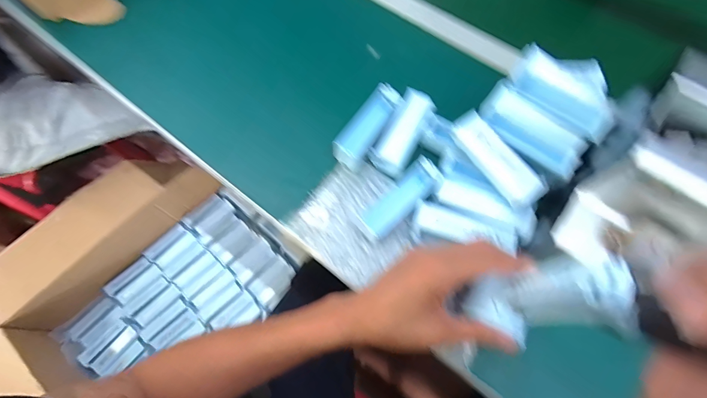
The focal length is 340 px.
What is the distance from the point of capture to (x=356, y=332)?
0.957 feet

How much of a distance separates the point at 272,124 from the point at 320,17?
0.727ft

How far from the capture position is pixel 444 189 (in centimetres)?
40.3

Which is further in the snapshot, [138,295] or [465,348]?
[138,295]

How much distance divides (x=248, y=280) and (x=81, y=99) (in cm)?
50.2

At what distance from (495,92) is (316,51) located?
1.337 ft

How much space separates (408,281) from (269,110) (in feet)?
1.646

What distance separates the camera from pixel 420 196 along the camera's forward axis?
35.7cm

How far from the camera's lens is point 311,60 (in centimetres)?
66.5

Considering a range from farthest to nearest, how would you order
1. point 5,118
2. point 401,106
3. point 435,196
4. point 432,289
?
point 5,118 > point 401,106 > point 435,196 > point 432,289

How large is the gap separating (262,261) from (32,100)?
54.1cm

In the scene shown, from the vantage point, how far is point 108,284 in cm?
75.8

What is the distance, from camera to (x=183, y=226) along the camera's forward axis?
32.45 inches

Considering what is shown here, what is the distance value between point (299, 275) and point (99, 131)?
1.765 ft

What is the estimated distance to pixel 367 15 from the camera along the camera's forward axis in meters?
0.673

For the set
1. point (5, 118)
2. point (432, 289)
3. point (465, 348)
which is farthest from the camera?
point (5, 118)

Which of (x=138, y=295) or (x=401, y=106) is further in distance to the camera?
(x=138, y=295)

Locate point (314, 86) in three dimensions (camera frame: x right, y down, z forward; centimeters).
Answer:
(-8.0, -22.9, 69.2)

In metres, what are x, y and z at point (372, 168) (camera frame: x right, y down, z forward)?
(0.022, -0.035, 0.394)

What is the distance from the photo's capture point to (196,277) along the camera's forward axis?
777mm

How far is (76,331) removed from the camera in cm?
74.6

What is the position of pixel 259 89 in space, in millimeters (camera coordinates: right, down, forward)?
(-179, -208, 644)

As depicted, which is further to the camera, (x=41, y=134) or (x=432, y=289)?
(x=41, y=134)
